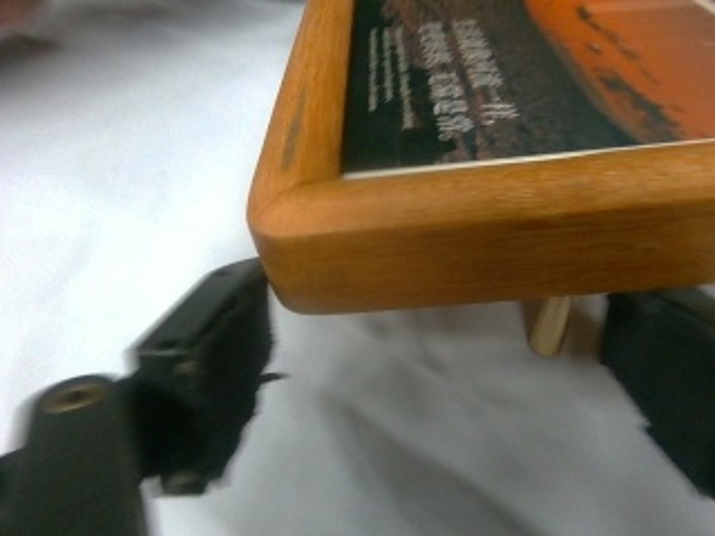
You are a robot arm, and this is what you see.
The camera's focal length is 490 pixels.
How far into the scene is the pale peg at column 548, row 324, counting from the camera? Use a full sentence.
From the viewpoint of this photo, the pale peg at column 548, row 324 is 110 mm away.
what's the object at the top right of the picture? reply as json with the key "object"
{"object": "wooden picture frame"}
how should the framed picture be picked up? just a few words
grip the wooden edge firmly
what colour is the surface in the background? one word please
white
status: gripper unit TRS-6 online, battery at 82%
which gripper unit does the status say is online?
the unit online is TRS-6.
